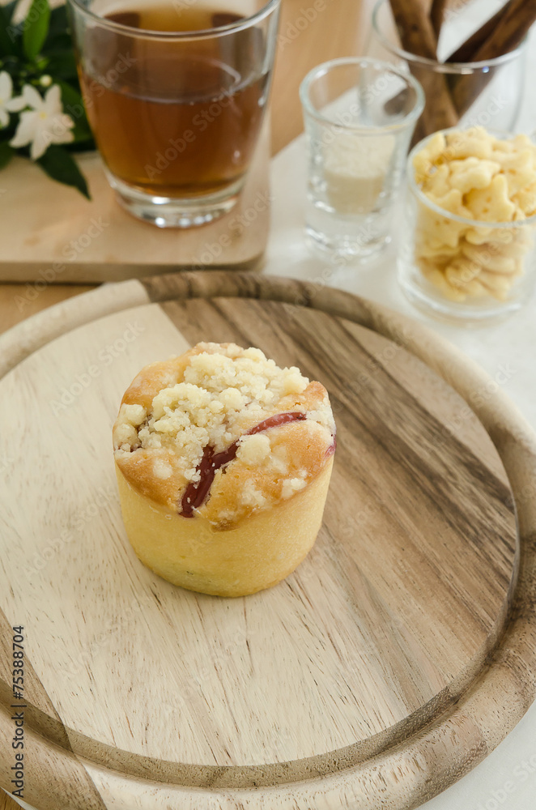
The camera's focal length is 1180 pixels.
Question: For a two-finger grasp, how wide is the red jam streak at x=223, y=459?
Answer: around 7 mm

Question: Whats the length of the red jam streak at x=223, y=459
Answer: around 44 mm

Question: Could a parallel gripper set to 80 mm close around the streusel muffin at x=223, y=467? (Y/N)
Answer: Y

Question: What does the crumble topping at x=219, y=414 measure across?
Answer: around 61 mm

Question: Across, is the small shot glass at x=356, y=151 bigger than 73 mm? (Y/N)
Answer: N

